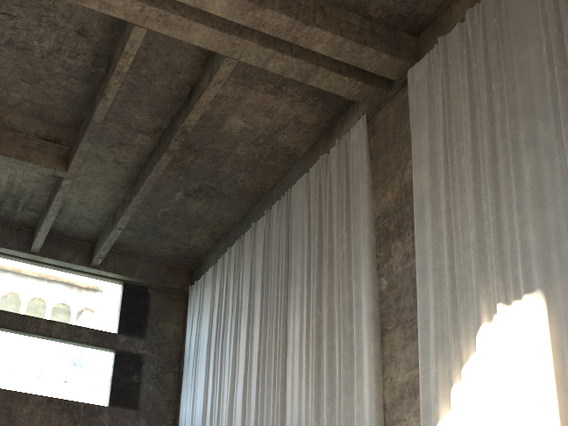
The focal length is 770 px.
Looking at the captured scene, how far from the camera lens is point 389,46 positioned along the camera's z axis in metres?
11.7

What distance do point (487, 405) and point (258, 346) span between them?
6301 millimetres

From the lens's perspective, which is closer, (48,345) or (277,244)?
(277,244)

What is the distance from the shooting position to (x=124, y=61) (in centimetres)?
1178

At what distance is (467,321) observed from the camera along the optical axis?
29.3ft

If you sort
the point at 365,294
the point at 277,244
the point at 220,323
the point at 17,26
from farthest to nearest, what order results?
the point at 220,323 → the point at 277,244 → the point at 17,26 → the point at 365,294

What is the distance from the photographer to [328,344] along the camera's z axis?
38.0 ft

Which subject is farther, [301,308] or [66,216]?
[66,216]

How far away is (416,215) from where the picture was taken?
34.3 ft

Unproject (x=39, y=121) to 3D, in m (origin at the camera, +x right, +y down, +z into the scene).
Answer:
(-4.44, -1.67, 13.98)

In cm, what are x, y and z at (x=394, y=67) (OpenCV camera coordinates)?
(160, -211, 1183)

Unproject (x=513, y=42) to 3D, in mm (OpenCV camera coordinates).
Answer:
(2679, -1975, 9645)

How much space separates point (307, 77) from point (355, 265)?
2.94 m

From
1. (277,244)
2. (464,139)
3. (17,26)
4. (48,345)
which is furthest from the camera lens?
(48,345)

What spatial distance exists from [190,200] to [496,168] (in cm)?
828

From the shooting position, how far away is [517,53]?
9514 mm

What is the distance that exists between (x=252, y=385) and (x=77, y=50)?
6.46 metres

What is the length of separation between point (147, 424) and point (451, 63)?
10753 mm

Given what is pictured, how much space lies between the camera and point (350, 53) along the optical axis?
11.6 meters

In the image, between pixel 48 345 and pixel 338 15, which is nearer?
pixel 338 15

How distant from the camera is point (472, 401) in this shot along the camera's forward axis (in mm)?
8450

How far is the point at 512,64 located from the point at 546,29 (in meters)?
0.55

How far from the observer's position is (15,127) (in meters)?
14.2
